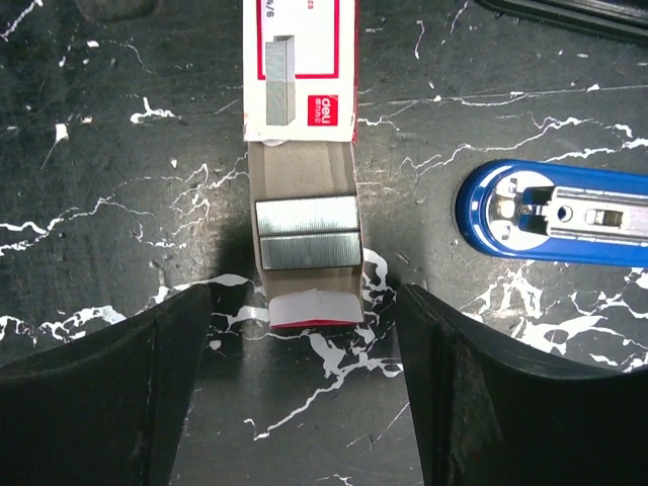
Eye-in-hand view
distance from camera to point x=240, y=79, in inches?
5.7 inches from the camera.
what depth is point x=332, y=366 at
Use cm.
16.0 centimeters.
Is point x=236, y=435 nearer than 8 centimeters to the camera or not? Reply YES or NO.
NO
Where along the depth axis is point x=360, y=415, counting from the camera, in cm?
Roughly 16.3 centimeters.
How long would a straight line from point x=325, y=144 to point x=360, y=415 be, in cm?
Around 10.9 centimeters, point to point.
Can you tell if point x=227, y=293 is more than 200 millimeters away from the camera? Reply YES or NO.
NO
